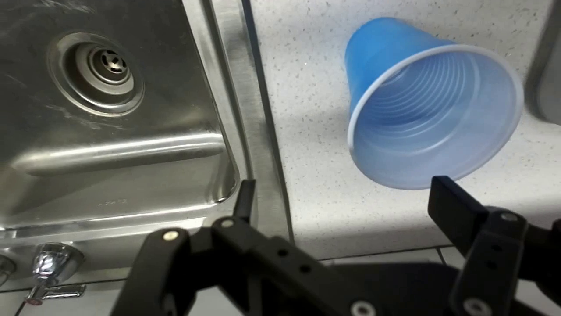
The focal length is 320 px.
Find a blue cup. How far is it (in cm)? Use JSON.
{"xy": [456, 108], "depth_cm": 21.7}
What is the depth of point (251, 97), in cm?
29.0
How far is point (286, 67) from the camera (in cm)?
27.9
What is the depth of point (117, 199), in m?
0.393
